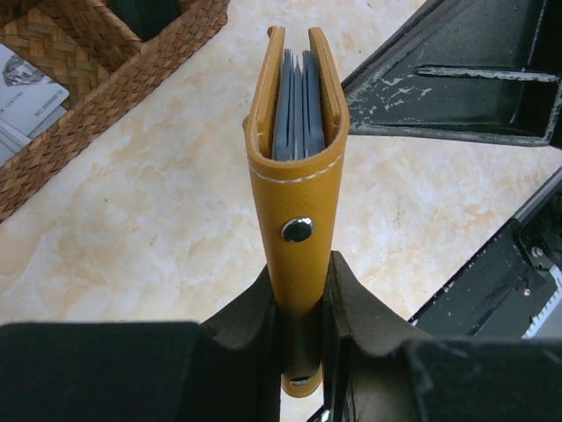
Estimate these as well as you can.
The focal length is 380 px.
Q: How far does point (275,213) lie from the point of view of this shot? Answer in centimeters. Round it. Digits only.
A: 7
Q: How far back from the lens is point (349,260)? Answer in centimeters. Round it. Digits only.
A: 36
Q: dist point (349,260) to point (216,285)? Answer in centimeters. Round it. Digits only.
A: 13
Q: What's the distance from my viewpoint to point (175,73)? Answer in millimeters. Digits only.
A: 321
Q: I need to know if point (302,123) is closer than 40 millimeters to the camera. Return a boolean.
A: False
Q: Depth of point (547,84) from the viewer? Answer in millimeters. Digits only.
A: 125
